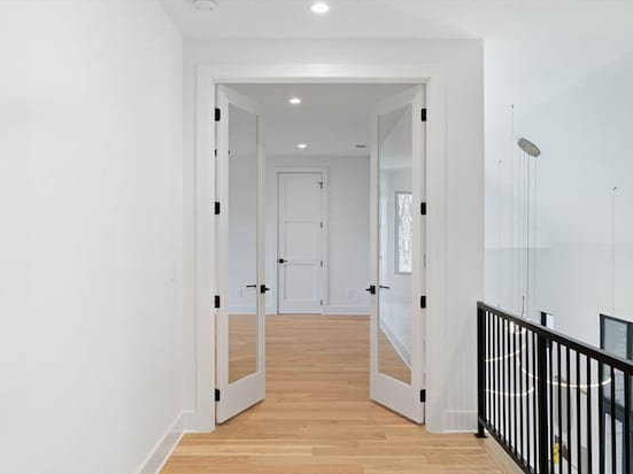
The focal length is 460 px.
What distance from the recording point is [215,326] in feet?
10.2

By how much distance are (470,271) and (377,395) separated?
1.26m

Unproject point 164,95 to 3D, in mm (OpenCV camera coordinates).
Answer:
(-876, -818, 2717)

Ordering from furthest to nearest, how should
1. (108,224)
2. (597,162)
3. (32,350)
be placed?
(597,162)
(108,224)
(32,350)

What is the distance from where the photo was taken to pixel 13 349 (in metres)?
1.34

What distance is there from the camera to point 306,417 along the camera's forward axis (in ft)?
11.0

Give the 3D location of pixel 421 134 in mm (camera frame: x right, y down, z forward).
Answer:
(712, -695, 3142)

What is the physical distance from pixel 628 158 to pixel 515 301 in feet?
14.6

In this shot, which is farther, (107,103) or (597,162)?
(597,162)

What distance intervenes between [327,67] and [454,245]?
1.44m

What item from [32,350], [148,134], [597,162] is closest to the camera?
[32,350]

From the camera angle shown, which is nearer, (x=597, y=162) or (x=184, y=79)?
(x=184, y=79)

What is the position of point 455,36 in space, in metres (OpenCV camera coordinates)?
(0.90, -1.31, 3.00)

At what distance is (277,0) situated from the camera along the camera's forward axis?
2580 mm

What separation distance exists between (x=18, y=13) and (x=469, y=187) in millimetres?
2521

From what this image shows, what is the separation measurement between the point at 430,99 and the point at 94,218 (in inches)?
86.7

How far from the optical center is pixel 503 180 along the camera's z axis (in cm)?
707

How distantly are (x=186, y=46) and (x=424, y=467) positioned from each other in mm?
2976

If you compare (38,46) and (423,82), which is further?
(423,82)

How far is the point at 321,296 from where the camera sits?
7.92 metres

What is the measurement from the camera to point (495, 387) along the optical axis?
2798mm

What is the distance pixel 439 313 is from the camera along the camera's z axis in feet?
9.98

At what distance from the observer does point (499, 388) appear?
2.79m
